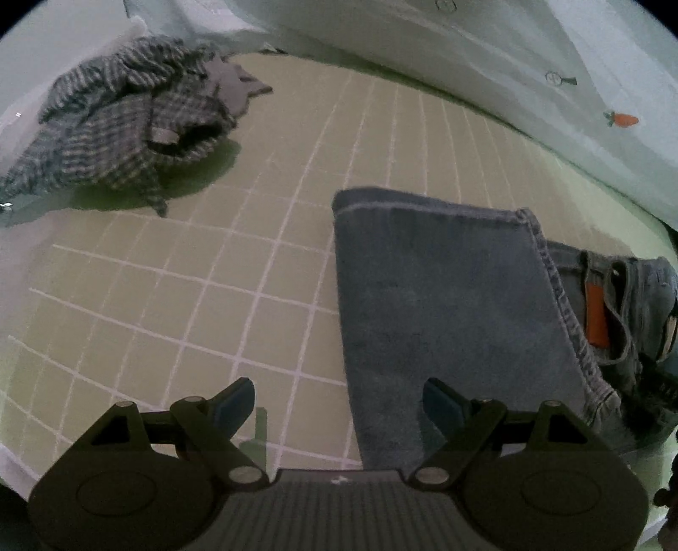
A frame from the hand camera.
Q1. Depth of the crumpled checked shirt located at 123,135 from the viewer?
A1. Estimated at 0.186 metres.

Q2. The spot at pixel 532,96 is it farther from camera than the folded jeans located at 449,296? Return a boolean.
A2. True

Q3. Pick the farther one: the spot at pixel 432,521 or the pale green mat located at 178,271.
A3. Looks like the pale green mat located at 178,271.

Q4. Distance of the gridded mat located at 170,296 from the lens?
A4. Maybe 0.188 metres.

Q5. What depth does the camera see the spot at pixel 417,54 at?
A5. About 0.344 metres.

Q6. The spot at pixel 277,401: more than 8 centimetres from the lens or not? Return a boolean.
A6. True

